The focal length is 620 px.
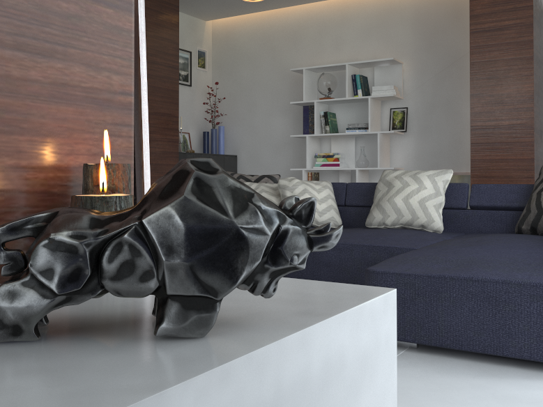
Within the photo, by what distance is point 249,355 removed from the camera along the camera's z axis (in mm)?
471

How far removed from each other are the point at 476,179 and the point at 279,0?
3013 mm

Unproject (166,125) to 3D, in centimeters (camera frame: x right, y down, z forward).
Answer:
(-106, -78, 612)

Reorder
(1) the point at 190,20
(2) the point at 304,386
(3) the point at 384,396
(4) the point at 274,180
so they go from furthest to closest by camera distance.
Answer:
(1) the point at 190,20
(4) the point at 274,180
(3) the point at 384,396
(2) the point at 304,386

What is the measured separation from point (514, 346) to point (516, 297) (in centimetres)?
16

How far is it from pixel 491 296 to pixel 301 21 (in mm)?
5251

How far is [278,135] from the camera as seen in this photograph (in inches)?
277

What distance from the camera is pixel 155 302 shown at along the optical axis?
1.86ft

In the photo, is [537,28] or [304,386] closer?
[304,386]

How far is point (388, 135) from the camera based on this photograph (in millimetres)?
6307

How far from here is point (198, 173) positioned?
0.51 metres

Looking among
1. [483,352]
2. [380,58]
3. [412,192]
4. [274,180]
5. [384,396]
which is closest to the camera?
[384,396]

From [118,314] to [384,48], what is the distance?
6144mm

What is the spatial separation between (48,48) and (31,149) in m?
0.14

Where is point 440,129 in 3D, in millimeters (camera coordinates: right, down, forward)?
(1664, -733, 6089)

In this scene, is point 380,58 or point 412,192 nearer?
point 412,192

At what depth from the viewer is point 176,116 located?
6244 mm

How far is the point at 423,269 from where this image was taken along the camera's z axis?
2.37m

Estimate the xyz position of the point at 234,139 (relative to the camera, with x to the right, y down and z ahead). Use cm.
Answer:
(-44, -77, 734)

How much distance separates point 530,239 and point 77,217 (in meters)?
2.96

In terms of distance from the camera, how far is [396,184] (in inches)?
155

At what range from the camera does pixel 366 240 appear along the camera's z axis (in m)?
3.35

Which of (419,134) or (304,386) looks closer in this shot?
(304,386)
